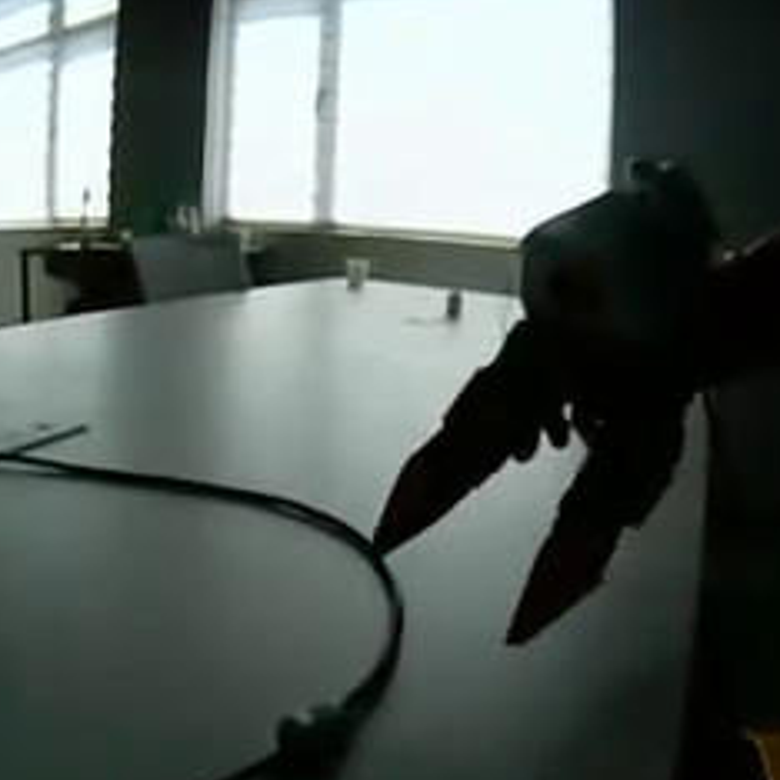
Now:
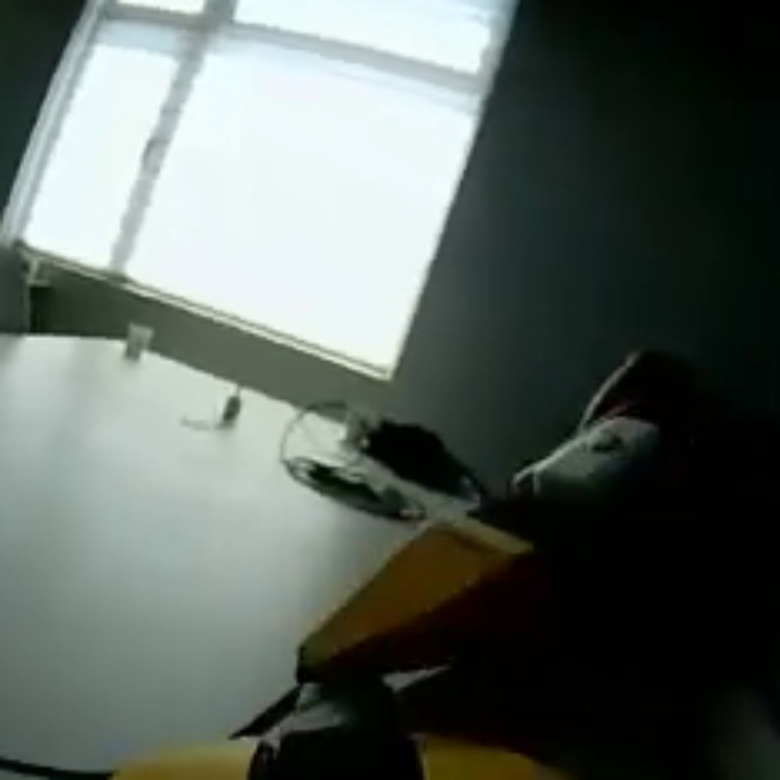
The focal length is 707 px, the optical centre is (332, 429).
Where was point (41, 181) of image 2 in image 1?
[229, 161]
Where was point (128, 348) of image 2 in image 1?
[348, 281]
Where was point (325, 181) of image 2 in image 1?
[491, 86]
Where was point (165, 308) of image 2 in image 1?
[378, 241]
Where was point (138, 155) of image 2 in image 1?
[311, 109]
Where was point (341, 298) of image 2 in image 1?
[534, 186]
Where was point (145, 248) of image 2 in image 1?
[343, 191]
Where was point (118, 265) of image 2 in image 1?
[323, 213]
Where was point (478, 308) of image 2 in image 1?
hidden
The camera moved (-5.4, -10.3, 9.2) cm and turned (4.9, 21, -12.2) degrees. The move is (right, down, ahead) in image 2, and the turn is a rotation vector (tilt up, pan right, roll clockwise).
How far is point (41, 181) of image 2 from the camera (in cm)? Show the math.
Match in image 1: (229, 161)
Lens distortion: too large to triangulate
Estimated depth ≈ 280.5 cm
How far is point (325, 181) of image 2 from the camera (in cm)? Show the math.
Match in image 1: (491, 86)
Lens distortion: too large to triangulate
Estimated depth ≈ 250.1 cm
